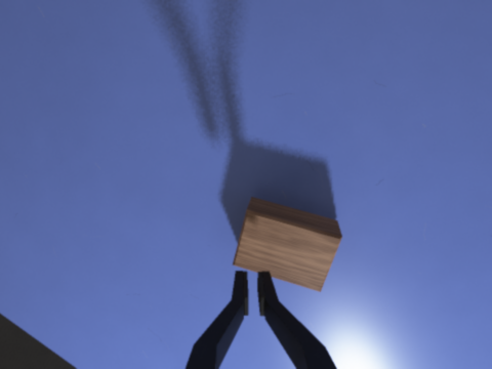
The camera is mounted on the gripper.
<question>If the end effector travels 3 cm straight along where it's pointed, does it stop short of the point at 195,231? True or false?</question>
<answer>true</answer>
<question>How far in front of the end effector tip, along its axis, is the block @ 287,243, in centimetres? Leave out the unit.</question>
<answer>1.7</answer>
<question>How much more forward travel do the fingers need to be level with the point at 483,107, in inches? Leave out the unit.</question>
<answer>0.9</answer>
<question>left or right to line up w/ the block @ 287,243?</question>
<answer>right</answer>
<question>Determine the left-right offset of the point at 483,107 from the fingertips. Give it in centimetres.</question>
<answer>right: 12.4</answer>
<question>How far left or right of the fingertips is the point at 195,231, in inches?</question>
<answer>left: 1.6</answer>
